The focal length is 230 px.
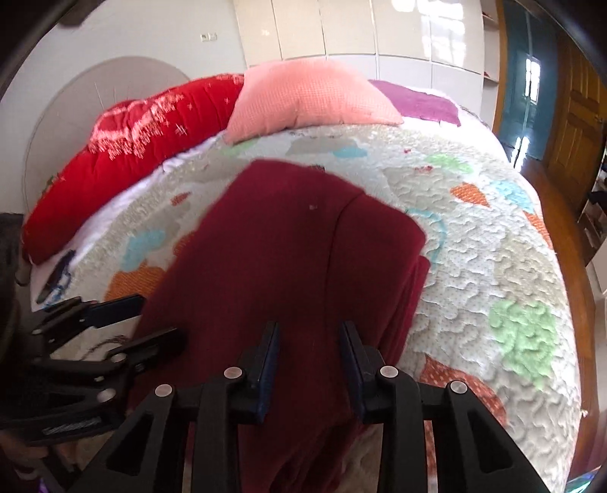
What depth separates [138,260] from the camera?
267mm

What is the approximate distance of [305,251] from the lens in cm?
15.2

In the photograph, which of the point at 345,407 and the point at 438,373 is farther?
the point at 438,373

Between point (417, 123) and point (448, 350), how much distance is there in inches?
22.99

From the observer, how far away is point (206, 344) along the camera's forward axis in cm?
12.8

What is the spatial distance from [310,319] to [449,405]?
0.278 feet

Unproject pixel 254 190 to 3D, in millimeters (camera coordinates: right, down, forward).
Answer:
(-44, -69, 196)

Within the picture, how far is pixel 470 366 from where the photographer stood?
131 mm

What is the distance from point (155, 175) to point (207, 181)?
0.249 m

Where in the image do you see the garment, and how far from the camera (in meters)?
(288, 245), 0.156 meters

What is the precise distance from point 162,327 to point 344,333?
4.84 inches

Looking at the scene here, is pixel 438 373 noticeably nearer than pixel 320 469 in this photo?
No

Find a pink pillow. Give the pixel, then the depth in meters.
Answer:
[312,98], 0.407 meters

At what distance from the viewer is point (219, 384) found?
0.069 m

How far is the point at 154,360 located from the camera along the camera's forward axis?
103 millimetres

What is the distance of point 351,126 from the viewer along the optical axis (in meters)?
0.453

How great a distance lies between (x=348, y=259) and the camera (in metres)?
0.145

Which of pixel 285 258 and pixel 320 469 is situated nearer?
pixel 320 469

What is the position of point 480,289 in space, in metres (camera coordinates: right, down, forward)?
(0.163, 0.019, 0.171)
